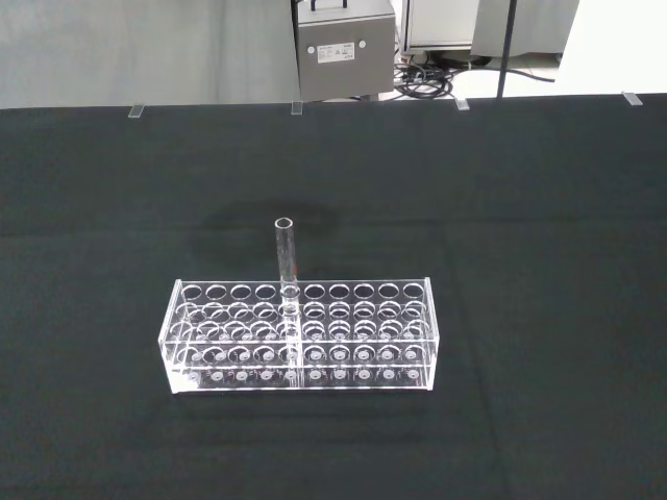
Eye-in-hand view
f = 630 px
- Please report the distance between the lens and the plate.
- No plate visible
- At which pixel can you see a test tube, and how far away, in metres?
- 286,260, 0.6 m
